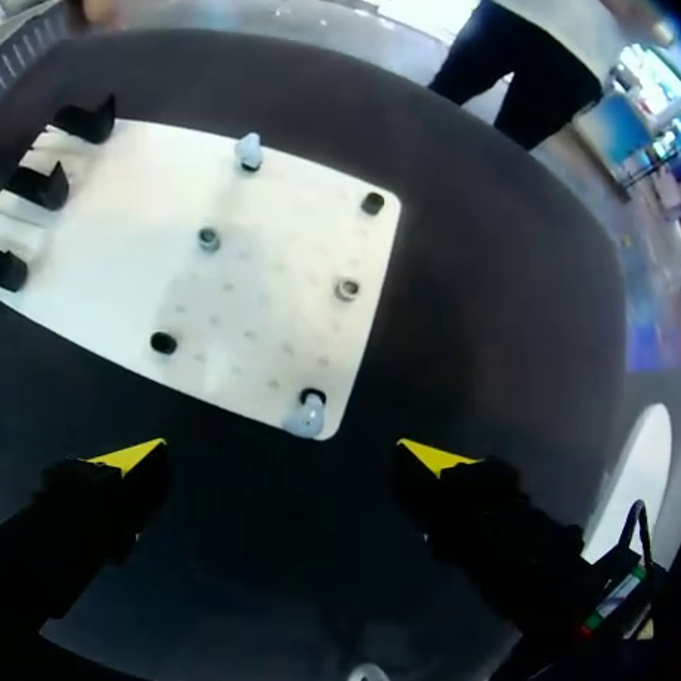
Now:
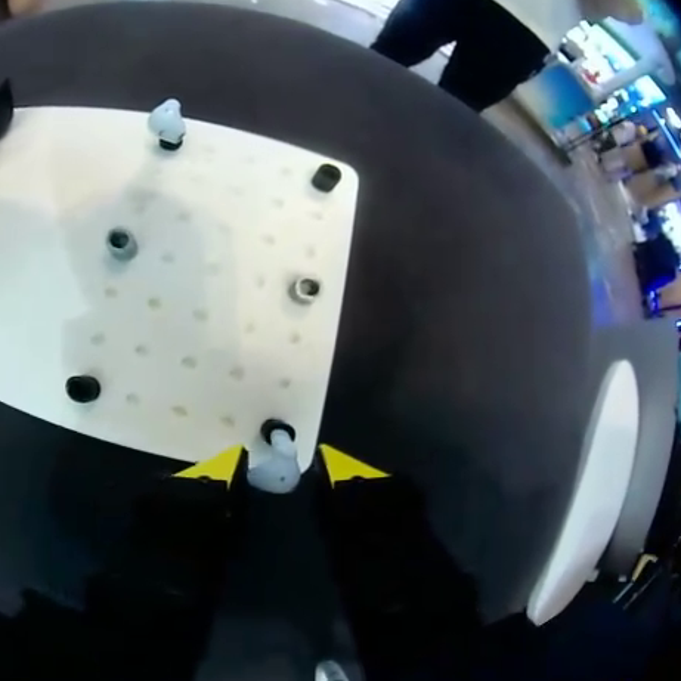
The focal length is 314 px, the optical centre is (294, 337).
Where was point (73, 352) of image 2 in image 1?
[159, 316]
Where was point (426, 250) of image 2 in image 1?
[457, 269]
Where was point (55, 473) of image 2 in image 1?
[121, 410]
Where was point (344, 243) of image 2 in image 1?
[384, 257]
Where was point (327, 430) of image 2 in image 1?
[354, 404]
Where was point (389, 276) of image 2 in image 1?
[421, 289]
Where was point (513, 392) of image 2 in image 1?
[532, 408]
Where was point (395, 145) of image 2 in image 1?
[438, 177]
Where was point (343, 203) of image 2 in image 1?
[385, 224]
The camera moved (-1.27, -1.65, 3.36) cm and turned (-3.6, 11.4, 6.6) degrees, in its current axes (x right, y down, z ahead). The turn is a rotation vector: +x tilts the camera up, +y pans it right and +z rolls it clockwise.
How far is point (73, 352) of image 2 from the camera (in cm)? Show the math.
In image 1: (159, 316)
Lens distortion: too large to triangulate
Depth: about 10.5 cm
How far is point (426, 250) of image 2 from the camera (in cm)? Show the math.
In image 1: (457, 269)
Lens distortion: too large to triangulate
Depth: about 16.7 cm
